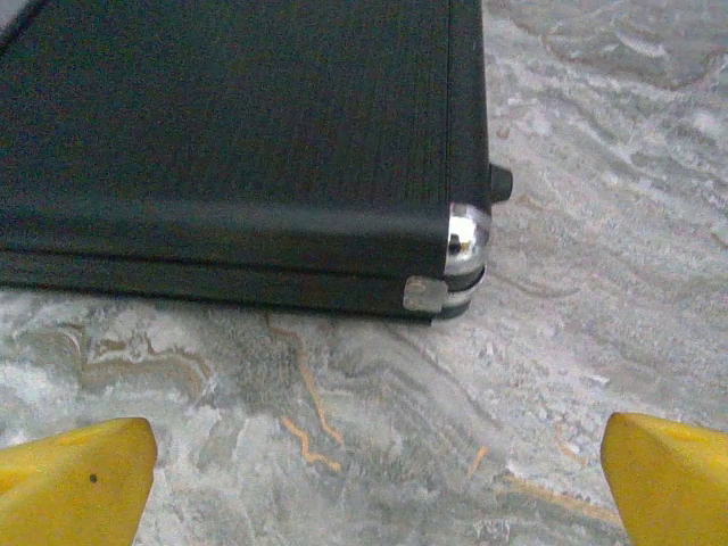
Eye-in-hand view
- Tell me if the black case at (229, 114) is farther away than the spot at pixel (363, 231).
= Yes.
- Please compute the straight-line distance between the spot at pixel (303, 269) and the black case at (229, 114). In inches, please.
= 2.5
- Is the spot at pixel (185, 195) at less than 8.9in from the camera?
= Yes.
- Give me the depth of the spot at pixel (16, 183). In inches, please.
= 5.6
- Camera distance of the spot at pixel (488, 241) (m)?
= 0.135
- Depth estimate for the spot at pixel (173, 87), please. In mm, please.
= 164
